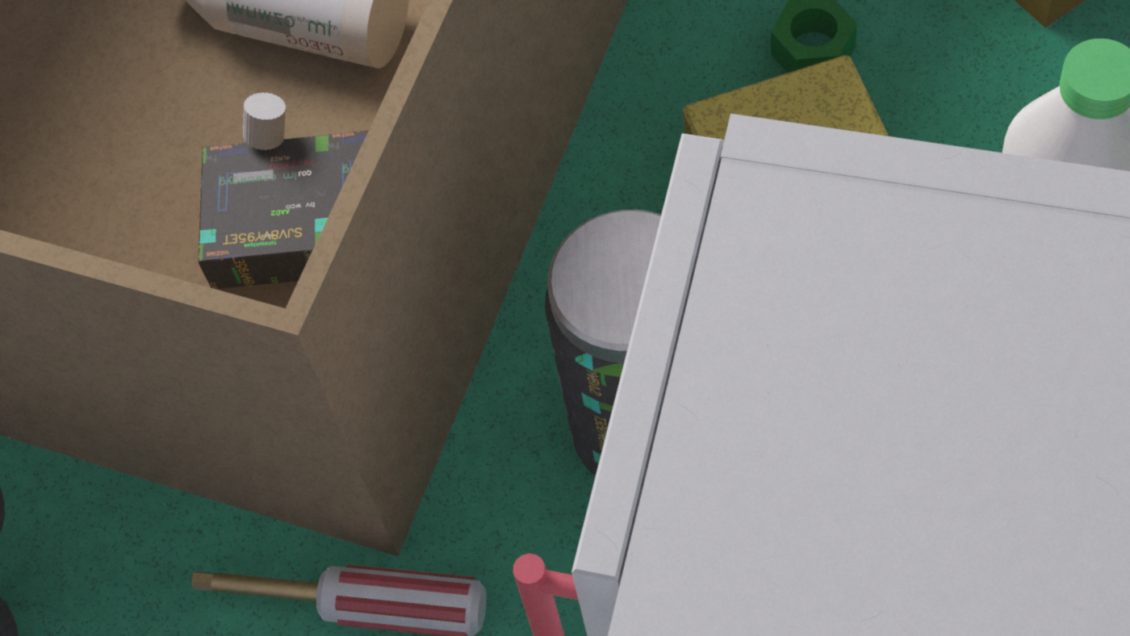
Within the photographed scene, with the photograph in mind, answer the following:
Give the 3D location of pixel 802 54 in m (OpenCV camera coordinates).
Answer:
(0.122, -0.135, 1.001)

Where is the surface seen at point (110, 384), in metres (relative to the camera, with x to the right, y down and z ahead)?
(-0.195, 0.029, 0.839)

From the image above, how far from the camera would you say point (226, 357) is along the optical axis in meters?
0.764

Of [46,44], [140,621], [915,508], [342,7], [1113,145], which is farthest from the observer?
[46,44]

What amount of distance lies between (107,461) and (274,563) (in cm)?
9.8

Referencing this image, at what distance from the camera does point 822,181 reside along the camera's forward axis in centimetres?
63.2

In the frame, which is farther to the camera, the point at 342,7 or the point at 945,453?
the point at 342,7

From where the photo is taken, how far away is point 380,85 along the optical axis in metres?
1.038

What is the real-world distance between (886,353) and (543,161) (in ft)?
1.318

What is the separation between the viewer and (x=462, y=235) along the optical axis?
0.879 metres

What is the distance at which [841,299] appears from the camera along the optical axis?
0.611 meters

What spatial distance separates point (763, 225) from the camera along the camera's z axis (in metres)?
0.626

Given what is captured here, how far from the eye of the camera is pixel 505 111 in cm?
89.4

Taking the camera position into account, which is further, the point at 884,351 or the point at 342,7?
the point at 342,7

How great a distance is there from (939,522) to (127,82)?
2.042 feet

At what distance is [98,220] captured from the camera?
1013 millimetres

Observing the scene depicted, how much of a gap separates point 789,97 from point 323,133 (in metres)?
0.246
